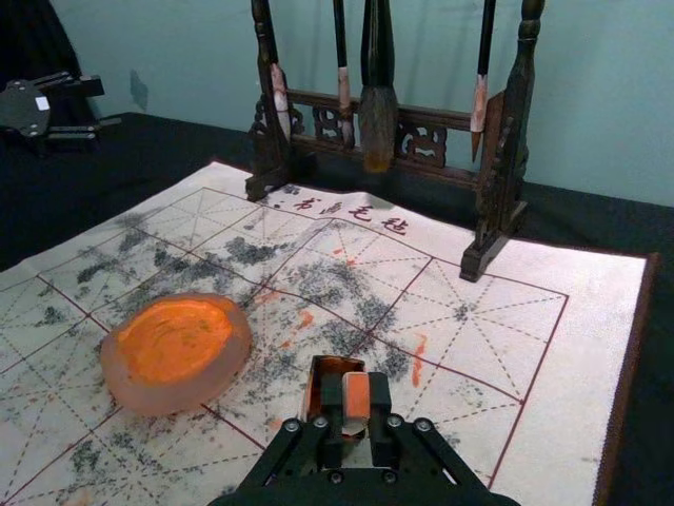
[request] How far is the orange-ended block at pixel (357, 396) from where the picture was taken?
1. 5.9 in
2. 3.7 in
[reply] 1
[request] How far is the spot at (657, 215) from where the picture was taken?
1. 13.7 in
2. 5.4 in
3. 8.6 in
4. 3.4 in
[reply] 1
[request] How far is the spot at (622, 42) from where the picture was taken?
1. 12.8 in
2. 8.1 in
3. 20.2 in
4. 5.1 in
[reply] 1
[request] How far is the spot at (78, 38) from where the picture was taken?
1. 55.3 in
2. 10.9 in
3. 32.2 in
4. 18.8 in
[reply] 3
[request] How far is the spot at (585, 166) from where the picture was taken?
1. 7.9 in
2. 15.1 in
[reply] 2
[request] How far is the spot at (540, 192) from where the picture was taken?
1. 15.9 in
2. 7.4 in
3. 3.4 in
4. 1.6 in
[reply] 1
